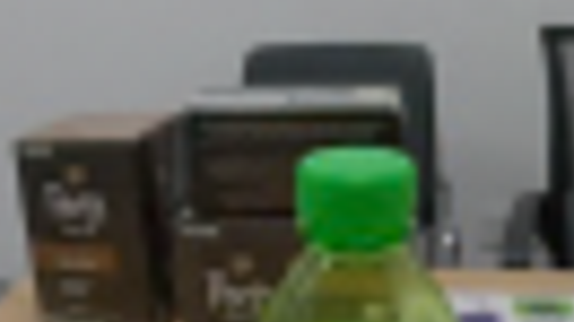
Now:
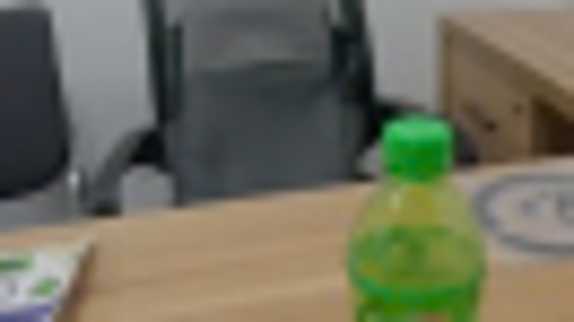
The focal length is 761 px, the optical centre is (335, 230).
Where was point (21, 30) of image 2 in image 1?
[406, 74]
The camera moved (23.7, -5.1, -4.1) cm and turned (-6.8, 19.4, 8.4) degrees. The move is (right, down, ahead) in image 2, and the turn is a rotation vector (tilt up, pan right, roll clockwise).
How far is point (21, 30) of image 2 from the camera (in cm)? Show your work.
Match in image 1: (406, 74)
Lens distortion: too large to triangulate
Estimated depth ≈ 143.8 cm
